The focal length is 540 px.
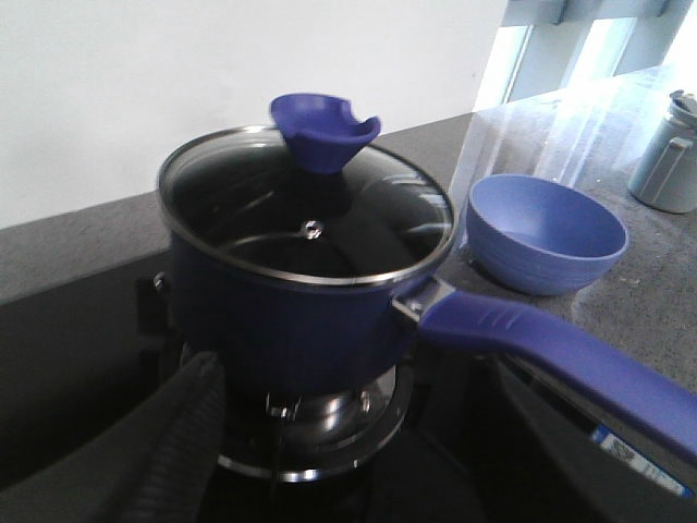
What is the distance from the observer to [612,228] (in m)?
0.52

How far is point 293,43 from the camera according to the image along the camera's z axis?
1.898 feet

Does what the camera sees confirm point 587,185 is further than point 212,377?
Yes

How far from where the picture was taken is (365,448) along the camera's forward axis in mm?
337

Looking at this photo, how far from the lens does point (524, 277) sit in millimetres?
483

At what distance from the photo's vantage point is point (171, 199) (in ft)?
0.92

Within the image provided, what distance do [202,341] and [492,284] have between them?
1.020ft

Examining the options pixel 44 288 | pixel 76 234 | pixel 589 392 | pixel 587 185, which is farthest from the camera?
pixel 587 185

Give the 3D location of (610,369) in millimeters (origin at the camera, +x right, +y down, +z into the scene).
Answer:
(103, 51, 214)

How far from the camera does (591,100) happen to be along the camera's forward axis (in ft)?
3.52

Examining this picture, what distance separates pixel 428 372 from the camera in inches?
15.82

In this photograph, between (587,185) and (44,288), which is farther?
(587,185)

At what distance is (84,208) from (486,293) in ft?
1.27

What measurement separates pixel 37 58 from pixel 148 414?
1.394 ft

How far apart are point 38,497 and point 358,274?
19.4cm

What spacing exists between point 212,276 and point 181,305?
0.05 meters

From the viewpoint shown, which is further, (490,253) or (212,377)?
(490,253)

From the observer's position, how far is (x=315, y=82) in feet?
2.06

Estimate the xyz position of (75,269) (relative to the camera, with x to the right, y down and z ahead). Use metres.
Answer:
(-0.224, 0.024, 0.443)

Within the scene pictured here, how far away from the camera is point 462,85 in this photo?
85.6cm

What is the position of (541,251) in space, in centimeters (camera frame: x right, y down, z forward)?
(16.1, 0.9, 45.0)

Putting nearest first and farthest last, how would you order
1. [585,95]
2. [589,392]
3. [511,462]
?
[511,462], [589,392], [585,95]

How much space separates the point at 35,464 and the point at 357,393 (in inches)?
7.58
